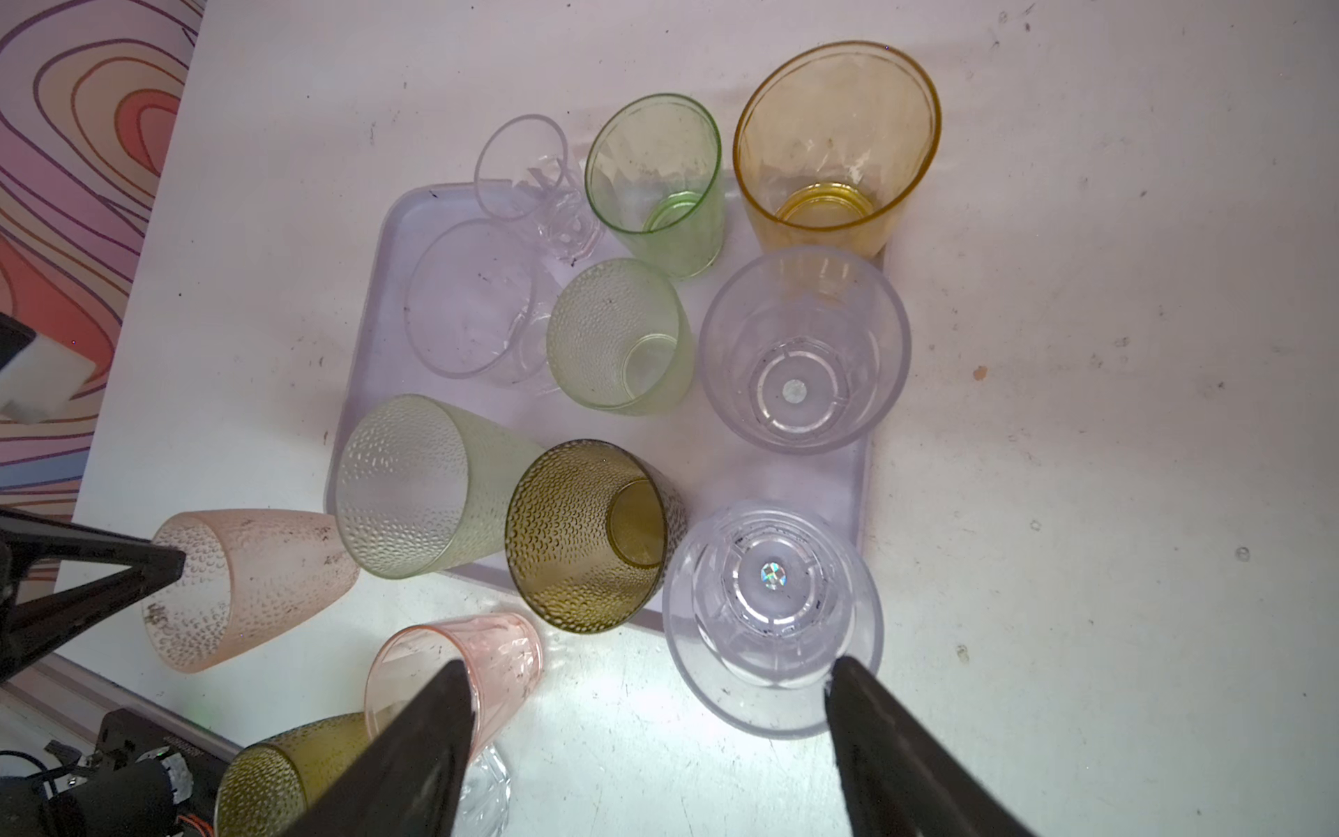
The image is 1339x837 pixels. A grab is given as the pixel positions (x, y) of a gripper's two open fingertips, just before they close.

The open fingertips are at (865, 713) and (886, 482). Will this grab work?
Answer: No

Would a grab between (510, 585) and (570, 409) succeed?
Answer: No

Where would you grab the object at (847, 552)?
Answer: [[653, 654], [728, 492]]

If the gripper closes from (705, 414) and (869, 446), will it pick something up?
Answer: No

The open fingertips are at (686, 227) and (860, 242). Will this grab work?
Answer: No

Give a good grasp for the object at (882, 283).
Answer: [[735, 264], [900, 280]]

